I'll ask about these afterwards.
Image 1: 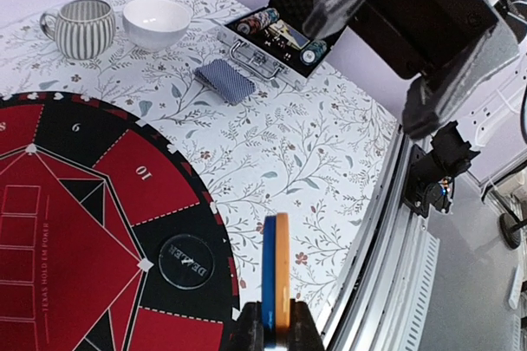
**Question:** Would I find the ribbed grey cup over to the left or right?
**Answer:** Left

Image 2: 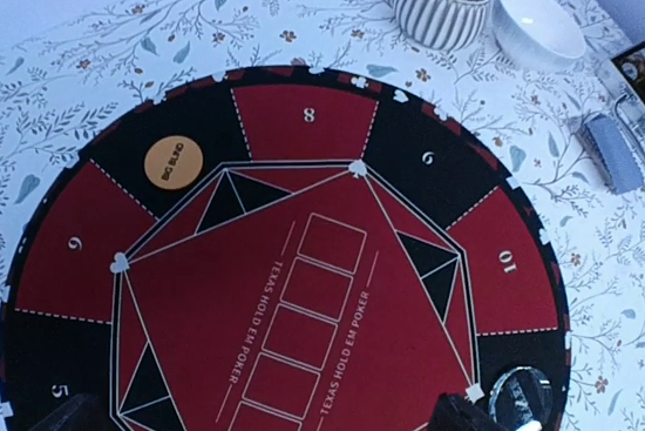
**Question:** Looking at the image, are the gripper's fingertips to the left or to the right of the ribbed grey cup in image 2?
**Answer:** Left

